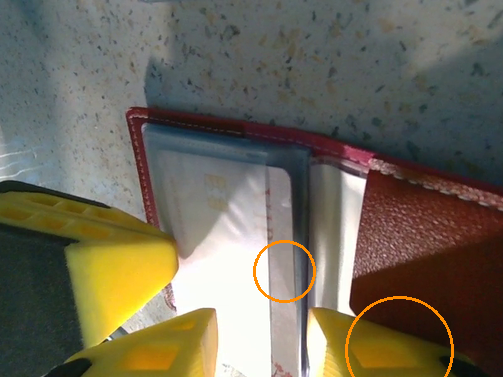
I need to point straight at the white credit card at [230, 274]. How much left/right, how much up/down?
1.1 cm to the left and 0.0 cm up.
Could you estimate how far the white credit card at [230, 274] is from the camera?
11.3 cm.
